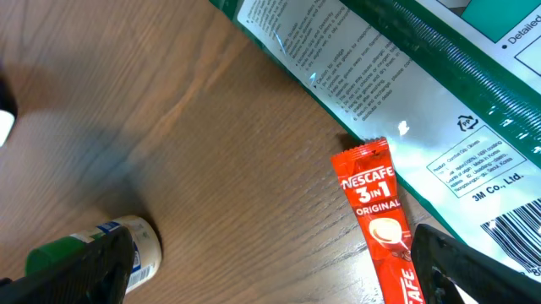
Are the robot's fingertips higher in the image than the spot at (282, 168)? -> no
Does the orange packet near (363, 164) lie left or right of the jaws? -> right
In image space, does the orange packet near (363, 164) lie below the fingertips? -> no
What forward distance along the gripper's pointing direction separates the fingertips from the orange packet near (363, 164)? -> 7.0 cm
